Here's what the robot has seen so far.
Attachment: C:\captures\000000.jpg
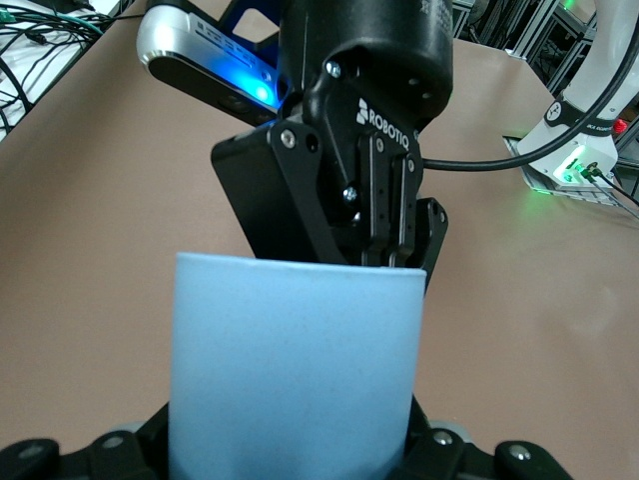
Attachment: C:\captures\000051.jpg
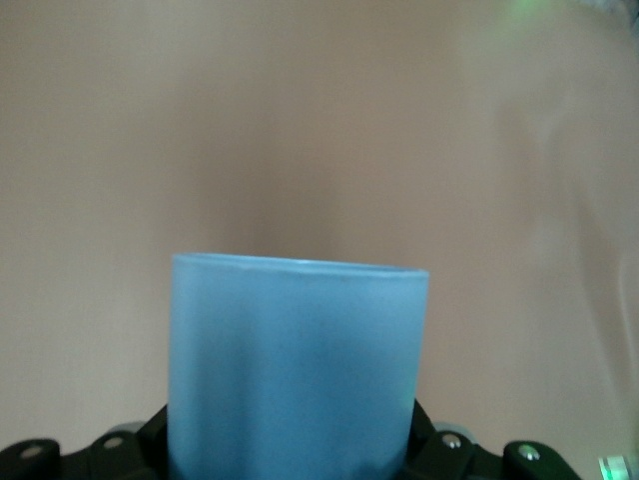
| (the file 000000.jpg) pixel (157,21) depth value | 0.161m |
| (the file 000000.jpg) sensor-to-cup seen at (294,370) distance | 0.095m |
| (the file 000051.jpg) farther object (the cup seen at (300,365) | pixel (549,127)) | pixel (549,127) |
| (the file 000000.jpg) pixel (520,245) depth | 0.663m |
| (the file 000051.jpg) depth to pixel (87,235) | 0.367m |
